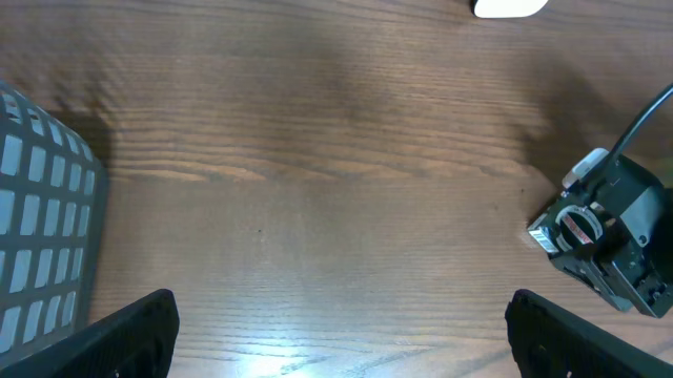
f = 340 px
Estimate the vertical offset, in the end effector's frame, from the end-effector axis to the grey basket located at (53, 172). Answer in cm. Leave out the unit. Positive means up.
-2.5
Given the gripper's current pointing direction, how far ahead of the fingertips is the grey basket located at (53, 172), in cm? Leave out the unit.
15.7
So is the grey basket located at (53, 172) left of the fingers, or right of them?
left
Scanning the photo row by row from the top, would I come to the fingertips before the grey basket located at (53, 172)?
no
